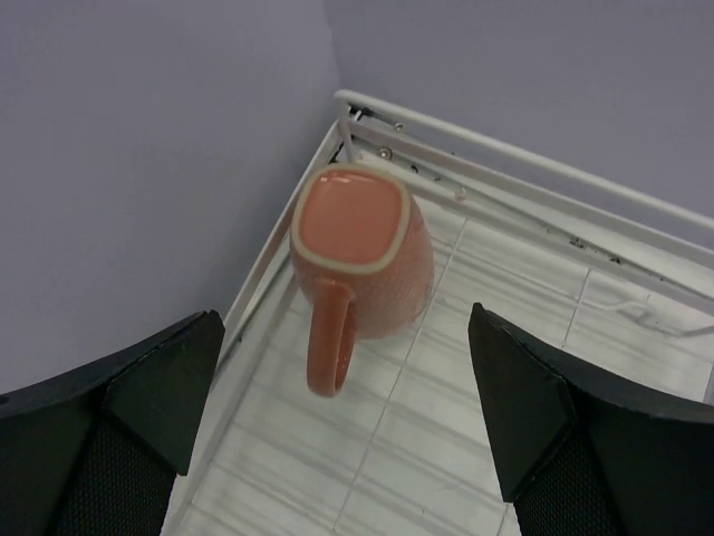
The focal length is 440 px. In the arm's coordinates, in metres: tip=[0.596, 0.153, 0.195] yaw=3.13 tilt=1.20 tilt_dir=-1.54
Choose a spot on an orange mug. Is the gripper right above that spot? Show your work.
Orange mug: at (359, 251)
Spot straight below the gripper: (374, 391)
Offset right in the picture ≈ 0.005 m, after correcting for the viewing angle (in raw pixels, the point is left of the landing spot)
Offset up in the picture ≈ 0.043 m
Picture right, in the arm's axes = (cos(yaw), sin(yaw)) = (cos(3.13), sin(3.13)) = (-1.000, 0.012)
Picture up, in the arm's axes = (-sin(yaw), cos(yaw)) = (-0.012, -1.000)
Move = offset right * picture right + offset up * picture up = 0.005 * (-1.000, 0.012) + 0.043 * (-0.012, -1.000) = (-0.006, -0.043) m
New position = tip + move = (0.596, 0.153) + (-0.006, -0.043) = (0.590, 0.110) m
Distance to move = sqrt((-0.006)^2 + (-0.043)^2) = 0.043 m
Lined up (within 0.02 m)? 0.043 >= 0.02, so no
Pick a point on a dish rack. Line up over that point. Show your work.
Dish rack: at (530, 181)
Spot straight below the gripper: (374, 391)
Offset right in the picture ≈ 0.122 m
Offset up in the picture ≈ 0.152 m
Picture right, in the arm's axes = (cos(yaw), sin(yaw)) = (cos(3.13), sin(3.13)) = (-1.000, 0.012)
Picture up, in the arm's axes = (-sin(yaw), cos(yaw)) = (-0.012, -1.000)
Move = offset right * picture right + offset up * picture up = 0.122 * (-1.000, 0.012) + 0.152 * (-0.012, -1.000) = (-0.124, -0.151) m
New position = tip + move = (0.596, 0.153) + (-0.124, -0.151) = (0.472, 0.002) m
Distance to move = sqrt((-0.124)^2 + (-0.151)^2) = 0.195 m
Already lined up (within 0.02 m)? 0.195 >= 0.02, so no
